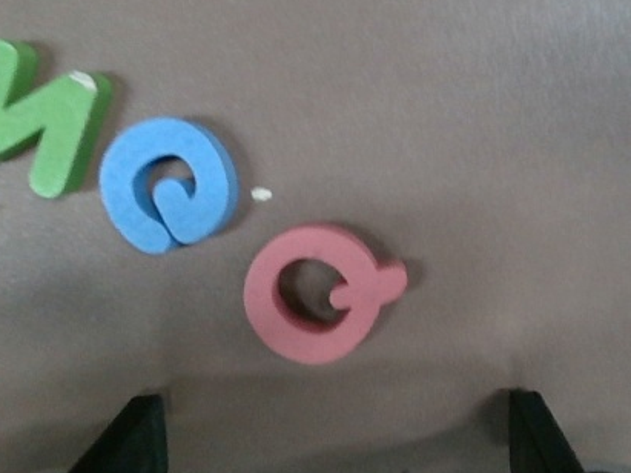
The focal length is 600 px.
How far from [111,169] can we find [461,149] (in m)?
0.084

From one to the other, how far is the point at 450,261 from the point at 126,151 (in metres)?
0.082

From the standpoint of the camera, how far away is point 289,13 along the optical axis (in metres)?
0.140

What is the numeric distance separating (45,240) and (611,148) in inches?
5.62

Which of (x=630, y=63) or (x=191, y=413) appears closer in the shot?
(x=630, y=63)

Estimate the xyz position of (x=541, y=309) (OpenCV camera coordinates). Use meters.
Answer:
(0.055, 0.018, 0.142)

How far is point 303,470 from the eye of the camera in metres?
0.158

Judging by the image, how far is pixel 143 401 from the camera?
0.149m

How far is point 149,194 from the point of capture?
0.151 m

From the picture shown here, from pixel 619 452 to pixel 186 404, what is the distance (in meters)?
0.110

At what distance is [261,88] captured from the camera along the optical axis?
144 millimetres

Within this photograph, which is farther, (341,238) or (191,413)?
(191,413)

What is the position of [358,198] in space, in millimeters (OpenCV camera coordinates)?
(11, -9, 145)

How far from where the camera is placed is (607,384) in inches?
5.60

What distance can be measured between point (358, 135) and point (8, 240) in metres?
0.094

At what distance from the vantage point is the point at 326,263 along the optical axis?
148mm

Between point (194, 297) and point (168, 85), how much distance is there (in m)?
0.053

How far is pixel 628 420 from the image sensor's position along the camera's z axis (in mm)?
143

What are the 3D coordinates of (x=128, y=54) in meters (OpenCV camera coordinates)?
(-0.046, -0.045, 0.148)

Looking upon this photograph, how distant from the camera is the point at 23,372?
0.546 feet

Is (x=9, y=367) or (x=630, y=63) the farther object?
(x=9, y=367)
